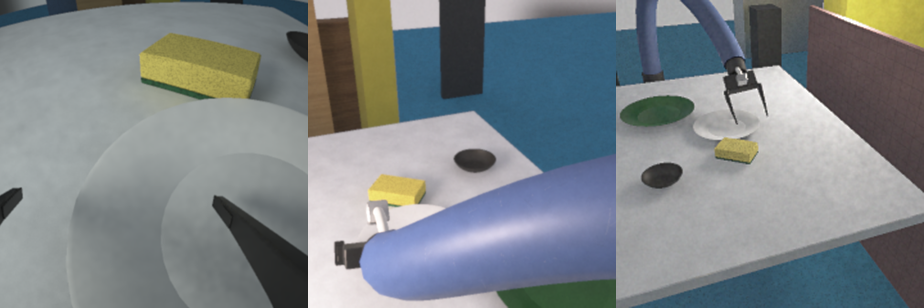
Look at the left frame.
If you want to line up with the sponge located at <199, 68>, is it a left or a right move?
right
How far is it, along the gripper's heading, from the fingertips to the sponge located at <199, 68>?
about 91 millimeters
